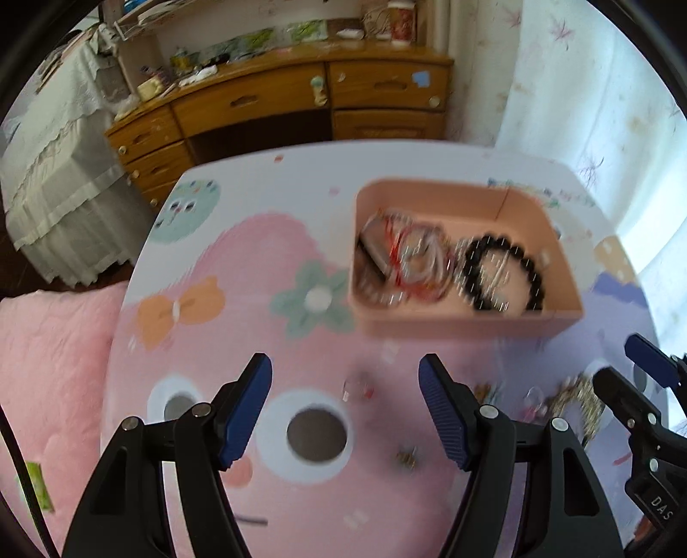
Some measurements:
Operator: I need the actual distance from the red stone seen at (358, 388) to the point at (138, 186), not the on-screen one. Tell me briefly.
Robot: 115.7 cm
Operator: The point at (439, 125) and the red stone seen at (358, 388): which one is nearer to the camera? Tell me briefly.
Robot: The red stone seen at (358, 388).
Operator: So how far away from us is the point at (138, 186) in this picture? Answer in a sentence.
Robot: The point at (138, 186) sits about 78.4 cm away.
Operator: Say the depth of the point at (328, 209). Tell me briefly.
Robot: Maybe 26.0 cm.
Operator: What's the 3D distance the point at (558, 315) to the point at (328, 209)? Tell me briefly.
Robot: ~22.7 cm
